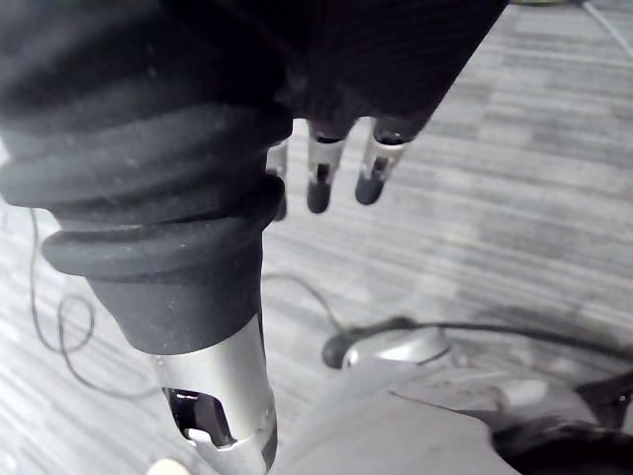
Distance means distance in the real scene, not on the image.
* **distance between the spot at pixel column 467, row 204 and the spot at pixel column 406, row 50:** 506 millimetres.
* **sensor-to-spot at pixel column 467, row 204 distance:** 527 millimetres.
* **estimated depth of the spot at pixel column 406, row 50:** 88 millimetres.
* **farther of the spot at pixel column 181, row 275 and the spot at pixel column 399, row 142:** The spot at pixel column 399, row 142.
